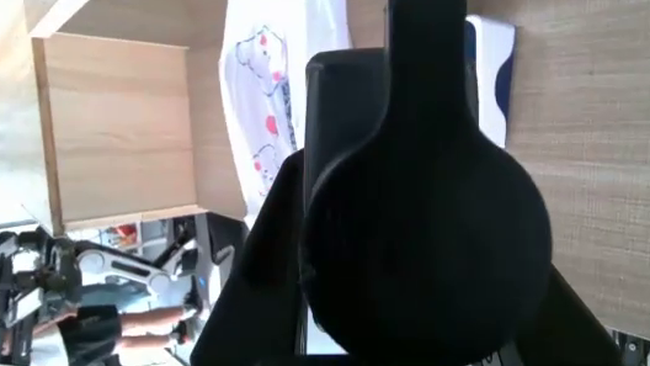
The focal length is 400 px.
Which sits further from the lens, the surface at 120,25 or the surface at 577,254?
The farther one is the surface at 120,25.
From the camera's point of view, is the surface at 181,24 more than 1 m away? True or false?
False.
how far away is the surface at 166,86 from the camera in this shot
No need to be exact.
Close to 0.81 m.
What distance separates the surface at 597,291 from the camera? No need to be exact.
Estimated at 0.32 m.
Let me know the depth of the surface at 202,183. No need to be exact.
Around 0.84 m.
